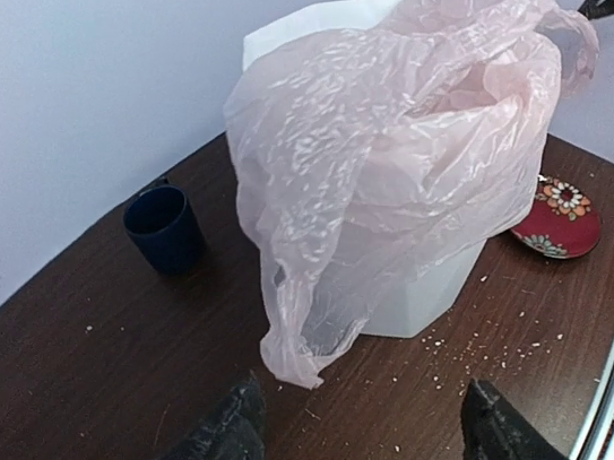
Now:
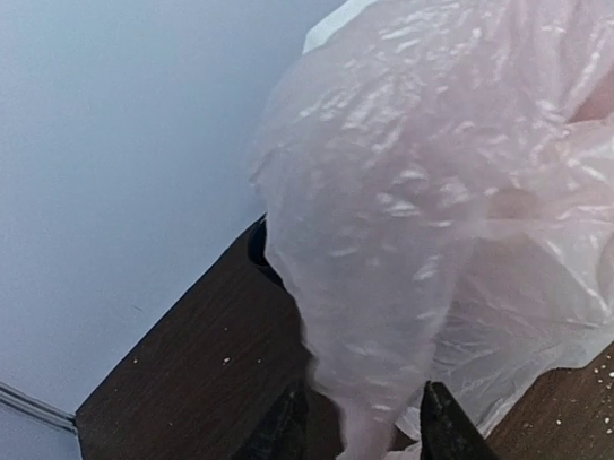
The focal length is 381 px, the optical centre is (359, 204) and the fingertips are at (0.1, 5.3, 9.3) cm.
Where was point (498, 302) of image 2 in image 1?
[368, 200]
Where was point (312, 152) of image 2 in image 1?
[285, 102]
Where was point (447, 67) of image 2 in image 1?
[357, 73]
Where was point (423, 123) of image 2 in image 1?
[342, 96]
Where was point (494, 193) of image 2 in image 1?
[376, 134]
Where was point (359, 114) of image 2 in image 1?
[309, 86]
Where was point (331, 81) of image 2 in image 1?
[294, 69]
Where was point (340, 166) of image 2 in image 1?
[302, 111]
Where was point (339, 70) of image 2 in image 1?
[299, 65]
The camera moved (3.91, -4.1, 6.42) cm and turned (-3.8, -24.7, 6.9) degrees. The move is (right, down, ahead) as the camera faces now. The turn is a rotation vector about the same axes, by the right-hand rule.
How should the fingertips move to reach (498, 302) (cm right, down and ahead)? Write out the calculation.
Match in image 1: (368, 200)
Lens distortion: small
Corrected for the turn = (368, 200) rotated by (3.8, 24.7, -6.9) degrees = (543, 160)
Parallax in y = 160 - 302 = -142 px
Pixels from centre = 160 - 204 = -44 px
Depth = (focal length * move down - pixels from centre * move ahead) / parallax = (381 * (-4.1) - (-44) * 6.42) / (-142) = (-1562.1 - (-282.48)) / (-142) = -1279.62 / (-142) = 9.0 cm
Right of the camera: about 3.5 cm
Down from the camera: about 2.5 cm
Offset = (right, down, depth) - fingertips = (3.5, 2.5, 9.0) - (0.1, 5.3, 9.3) = (3.4, -2.8, -0.3) cm
Between the fingers? no
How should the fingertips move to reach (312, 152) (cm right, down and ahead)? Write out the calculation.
Match in image 1: (285, 102)
Lens distortion: small
Corrected for the turn = (285, 102) rotated by (3.8, 24.7, -6.9) degrees = (438, 73)
Parallax in x = 438 - 312 = 126 px
Pixels from centre = 438 - 359 = 79 px
Depth = (focal length * move right - pixels from centre * move ahead) / parallax = (381 * 3.91 - 79 * 6.42) / 126 = (1489.71 - 507.18) / 126 = 982.53 / 126 = 7.8 cm
Right of the camera = (x - centre x) * depth / focal length = (312 - 359) * 7.8 / 381 = -1.0 cm
Down from the camera = (y - centre y) * depth / focal length = (152 - 204) * 7.8 / 381 = -1.1 cm
Offset = (right, down, depth) - fingertips = (-1.0, -1.1, 7.8) - (0.1, 5.3, 9.3) = (-1.1, -6.4, -1.5) cm
Between the fingers? no
